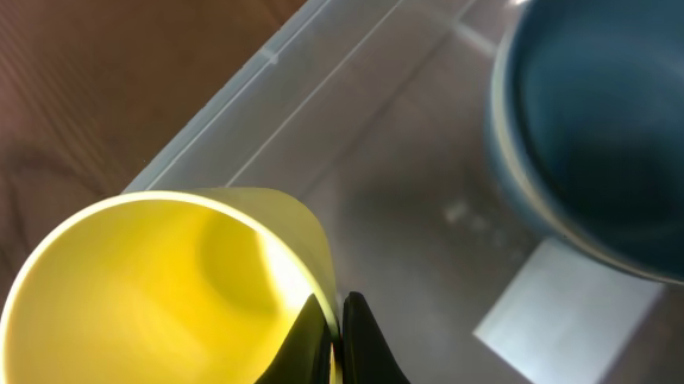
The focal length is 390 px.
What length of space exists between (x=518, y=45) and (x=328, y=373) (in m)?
0.177

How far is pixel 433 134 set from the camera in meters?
0.273

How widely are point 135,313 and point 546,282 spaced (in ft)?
0.771

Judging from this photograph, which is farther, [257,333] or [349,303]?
[257,333]

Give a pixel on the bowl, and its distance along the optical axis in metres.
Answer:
(620, 113), 0.238 metres

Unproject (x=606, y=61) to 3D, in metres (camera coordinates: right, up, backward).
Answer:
(0.162, 0.081, -0.238)

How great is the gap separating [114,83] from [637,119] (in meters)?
0.366

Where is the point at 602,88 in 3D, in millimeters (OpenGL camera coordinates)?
(161, 64, -240)

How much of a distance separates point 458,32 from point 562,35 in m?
0.078

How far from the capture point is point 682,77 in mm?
230

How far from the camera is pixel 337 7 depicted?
6.14 inches

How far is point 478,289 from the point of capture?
0.252 meters

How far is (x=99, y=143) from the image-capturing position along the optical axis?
0.286 metres

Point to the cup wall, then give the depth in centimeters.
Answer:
[145, 293], 12.5 centimeters

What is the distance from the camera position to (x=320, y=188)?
0.270 metres

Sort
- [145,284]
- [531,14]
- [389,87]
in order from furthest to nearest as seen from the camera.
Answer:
1. [389,87]
2. [531,14]
3. [145,284]

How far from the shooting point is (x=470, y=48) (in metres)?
0.283

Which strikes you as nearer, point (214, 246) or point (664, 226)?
point (214, 246)

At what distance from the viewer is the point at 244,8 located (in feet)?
0.990
